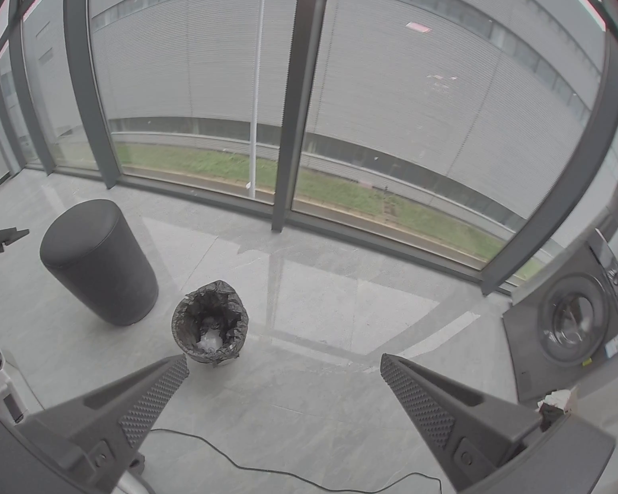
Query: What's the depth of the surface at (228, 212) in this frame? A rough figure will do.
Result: approx. 1.2 m
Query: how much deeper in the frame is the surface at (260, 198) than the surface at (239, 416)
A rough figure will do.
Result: approx. 0.7 m
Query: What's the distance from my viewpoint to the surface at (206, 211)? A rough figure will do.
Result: approx. 1.2 m
